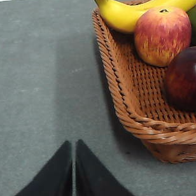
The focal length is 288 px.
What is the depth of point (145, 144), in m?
0.251
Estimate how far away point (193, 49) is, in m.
0.288
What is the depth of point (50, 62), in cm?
43.1
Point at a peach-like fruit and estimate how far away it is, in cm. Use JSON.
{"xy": [163, 34], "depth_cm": 34.1}
